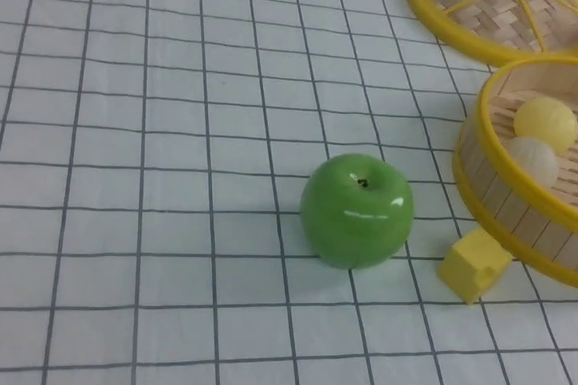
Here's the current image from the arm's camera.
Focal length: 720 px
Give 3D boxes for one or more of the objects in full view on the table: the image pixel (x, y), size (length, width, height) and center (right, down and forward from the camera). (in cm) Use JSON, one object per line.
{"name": "green apple", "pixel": [356, 211], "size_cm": [7.5, 5.4, 7.1], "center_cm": [4.3, 2.2, 50.2]}
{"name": "yellow cube", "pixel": [474, 263], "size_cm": [3.7, 3.3, 3.9], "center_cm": [13.4, 5.7, 51.4]}

